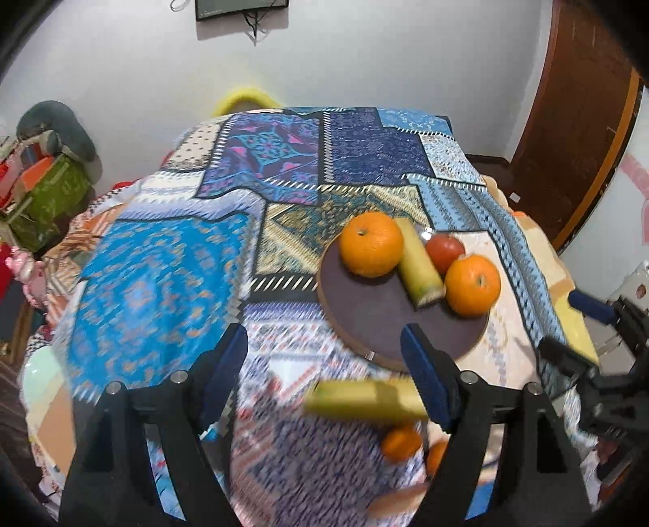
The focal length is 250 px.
Say the depth of the spot at pixel <185, 262>. (in centimetres) Return JSON.
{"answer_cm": 24.5}

Length of the straight line joining the spot at pixel <185, 262> and the spot at pixel <394, 136>? (in centimetres) Return JSON.
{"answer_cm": 44.2}

Compute the norm of the vector from the spot at pixel <320, 395> to the spot at pixel <278, 166>. (in centimetres) Return JSON.
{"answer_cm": 34.3}

In terms of distance to the camera, which is greater: the spot at pixel <320, 395> or the spot at pixel <242, 249>? Return JSON.
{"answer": "spot at pixel <242, 249>"}

what is distance of the spot at pixel <277, 367> to the camera
(in centimetres) Return JSON.
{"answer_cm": 20.3}

Which sits closer to the camera, the spot at pixel <394, 136> or the spot at pixel <522, 274>, in this frame? Return JSON.
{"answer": "spot at pixel <522, 274>"}

Looking at this photo, what's the depth of the spot at pixel <278, 166>? (in centimetres) Return JSON.
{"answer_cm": 38.5}

